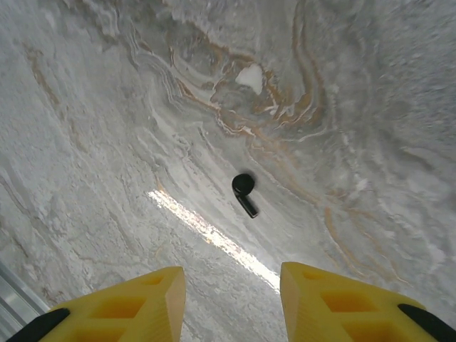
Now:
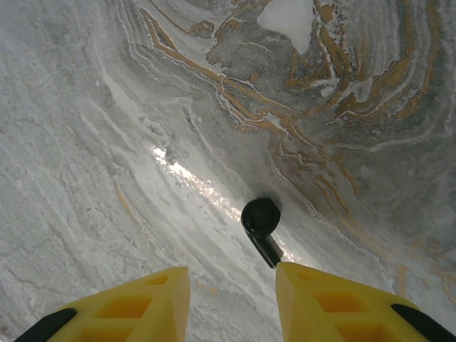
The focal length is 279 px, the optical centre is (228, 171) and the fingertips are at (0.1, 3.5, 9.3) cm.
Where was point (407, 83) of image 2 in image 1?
[311, 104]
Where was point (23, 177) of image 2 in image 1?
[95, 180]
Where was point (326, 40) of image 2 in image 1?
[270, 87]
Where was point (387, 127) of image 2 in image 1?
[305, 128]
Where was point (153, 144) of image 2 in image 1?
[180, 150]
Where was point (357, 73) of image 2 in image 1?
[286, 101]
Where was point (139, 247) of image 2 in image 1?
[169, 219]
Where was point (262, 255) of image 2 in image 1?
[246, 210]
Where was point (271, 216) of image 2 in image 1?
[248, 182]
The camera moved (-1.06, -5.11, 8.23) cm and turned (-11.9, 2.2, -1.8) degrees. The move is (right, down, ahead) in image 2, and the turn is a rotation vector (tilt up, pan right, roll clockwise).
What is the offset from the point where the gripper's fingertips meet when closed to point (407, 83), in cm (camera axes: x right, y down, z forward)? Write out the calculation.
Match in image 1: (311, 104)
Lens distortion: small
With the camera's turn undone = (311, 104) rotated by (11.9, -2.2, 1.8) degrees = (308, 42)
Shift in x = 308 - 407 = -99 px
Pixels from centre = 308 - 228 = 80 px
Depth = (focal length * move right - pixels from centre * move ahead) / shift = (279 * (-1.06) - 80 * 8.23) / (-99) = (-295.74 - 658.4) / (-99) = -954.14 / (-99) = 9.6 cm
Right of the camera = (x - centre x) * depth / focal length = (407 - 228) * 9.6 / 279 = 6.2 cm
Down from the camera = (y - centre y) * depth / focal length = (83 - 171) * 9.6 / 279 = -3.0 cm
Offset = (right, down, depth) - fingertips = (6.2, -3.0, 9.6) - (0.1, 3.5, 9.3) = (6.1, -6.5, 0.3) cm
Between the fingers? no
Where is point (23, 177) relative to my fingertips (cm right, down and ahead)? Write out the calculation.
Match in image 1: (95, 180)
Lens distortion: small
With the camera's turn undone = (95, 180) rotated by (11.9, -2.2, 1.8) degrees = (80, 117)
Shift in y = 117 - 177 = -60 px
Pixels from centre = 117 - 171 = -54 px
Depth = (focal length * move down - pixels from centre * move ahead) / shift = (279 * (-5.11) - (-54) * 8.23) / (-60) = (-1425.69 - (-444.42)) / (-60) = -981.27 / (-60) = 16.4 cm
Right of the camera: about -12.3 cm
Down from the camera: about 0.3 cm
Offset = (right, down, depth) - fingertips = (-12.3, 0.3, 16.4) - (0.1, 3.5, 9.3) = (-12.4, -3.2, 7.1) cm
Between the fingers? no
